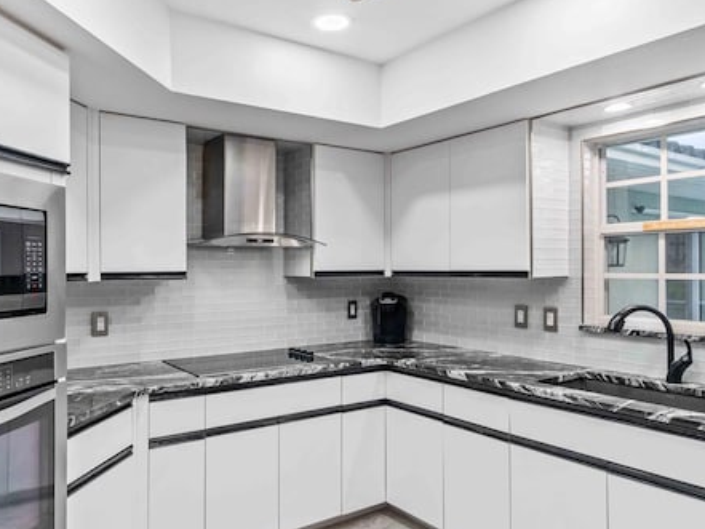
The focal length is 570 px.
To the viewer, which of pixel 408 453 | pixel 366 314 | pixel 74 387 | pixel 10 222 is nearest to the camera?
pixel 10 222

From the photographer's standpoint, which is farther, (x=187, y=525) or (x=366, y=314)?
(x=366, y=314)

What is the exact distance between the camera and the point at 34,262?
156cm

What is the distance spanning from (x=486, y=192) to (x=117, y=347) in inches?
85.8

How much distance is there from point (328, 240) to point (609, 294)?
159cm

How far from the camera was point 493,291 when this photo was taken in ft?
11.6

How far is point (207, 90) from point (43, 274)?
1.19 m

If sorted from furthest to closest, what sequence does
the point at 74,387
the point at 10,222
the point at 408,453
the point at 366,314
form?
the point at 366,314 > the point at 408,453 > the point at 74,387 > the point at 10,222

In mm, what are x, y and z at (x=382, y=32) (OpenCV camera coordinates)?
(134, -1062, 2621)

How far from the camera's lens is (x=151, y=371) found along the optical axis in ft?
9.30

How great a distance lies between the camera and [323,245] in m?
3.47

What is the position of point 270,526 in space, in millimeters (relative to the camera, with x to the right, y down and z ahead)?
(-413, 1317, 2813)

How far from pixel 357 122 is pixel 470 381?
142 cm

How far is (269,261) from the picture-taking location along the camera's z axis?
11.9 ft

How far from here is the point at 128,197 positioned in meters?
2.70

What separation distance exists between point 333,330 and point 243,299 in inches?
27.9

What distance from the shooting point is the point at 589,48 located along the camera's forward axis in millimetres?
2162

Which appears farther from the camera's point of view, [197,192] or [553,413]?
[197,192]

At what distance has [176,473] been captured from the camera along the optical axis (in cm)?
251

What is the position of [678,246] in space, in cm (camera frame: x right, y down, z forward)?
(154, -8, 282)

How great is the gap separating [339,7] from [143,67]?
851 mm

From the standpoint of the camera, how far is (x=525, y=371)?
9.51 ft
